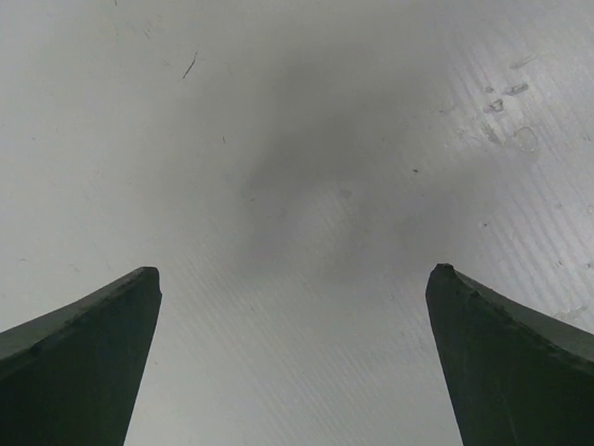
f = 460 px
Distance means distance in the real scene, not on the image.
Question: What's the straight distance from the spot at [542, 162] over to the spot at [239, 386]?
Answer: 18.0cm

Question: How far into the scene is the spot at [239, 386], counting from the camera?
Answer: 24.5cm

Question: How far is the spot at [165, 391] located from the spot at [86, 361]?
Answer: 17.4cm

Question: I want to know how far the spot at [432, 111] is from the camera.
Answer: 18.7cm

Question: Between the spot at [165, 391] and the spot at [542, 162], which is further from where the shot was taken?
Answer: the spot at [165, 391]

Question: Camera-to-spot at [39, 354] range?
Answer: 8.1cm

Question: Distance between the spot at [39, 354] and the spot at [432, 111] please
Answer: 16.2cm

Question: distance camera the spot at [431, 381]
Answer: 22.0cm

